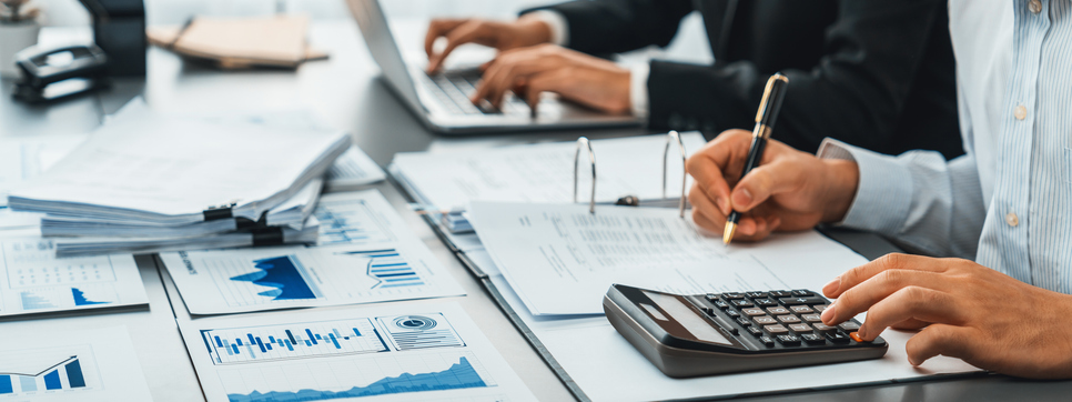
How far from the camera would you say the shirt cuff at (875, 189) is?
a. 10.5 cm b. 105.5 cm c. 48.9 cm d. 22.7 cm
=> b.
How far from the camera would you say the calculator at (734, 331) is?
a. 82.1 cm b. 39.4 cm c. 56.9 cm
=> a.
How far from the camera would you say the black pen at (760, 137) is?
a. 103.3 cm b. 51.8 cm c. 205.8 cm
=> a.
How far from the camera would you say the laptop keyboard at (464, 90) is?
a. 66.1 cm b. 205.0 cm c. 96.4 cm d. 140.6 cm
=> d.
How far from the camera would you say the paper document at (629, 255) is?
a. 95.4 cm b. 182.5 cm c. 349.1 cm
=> a.
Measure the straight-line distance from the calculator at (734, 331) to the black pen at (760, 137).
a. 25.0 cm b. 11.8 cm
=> a.
